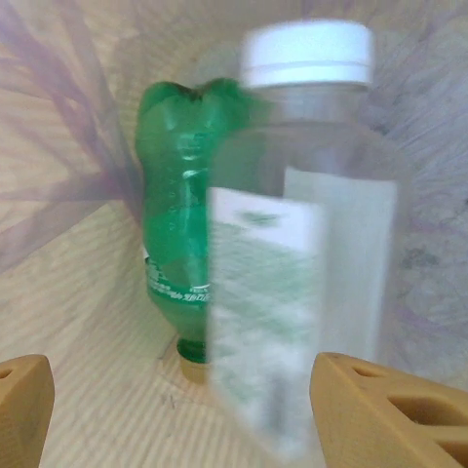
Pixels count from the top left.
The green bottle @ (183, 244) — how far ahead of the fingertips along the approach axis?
The green bottle @ (183, 244) is 3.6 inches ahead.
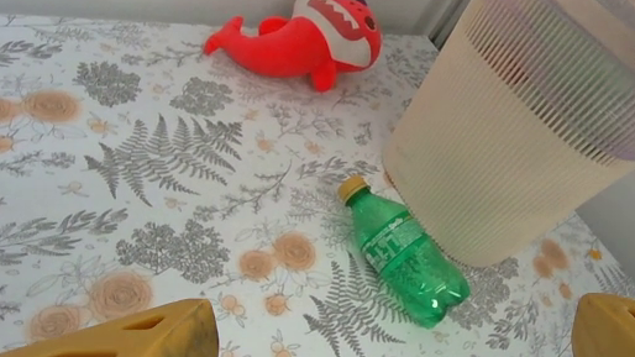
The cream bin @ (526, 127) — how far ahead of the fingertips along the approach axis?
The cream bin is 12.6 inches ahead.
